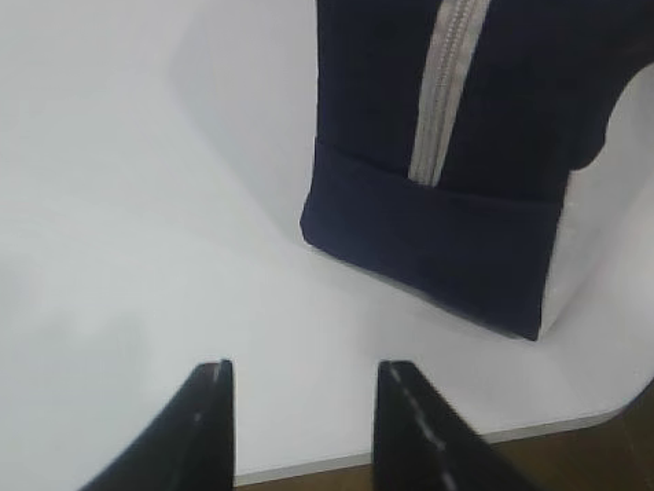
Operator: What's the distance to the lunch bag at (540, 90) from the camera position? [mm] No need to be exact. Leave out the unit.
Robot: 229
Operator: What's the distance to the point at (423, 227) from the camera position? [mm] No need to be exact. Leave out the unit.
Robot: 304
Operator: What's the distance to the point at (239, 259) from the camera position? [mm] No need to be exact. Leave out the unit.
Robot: 378
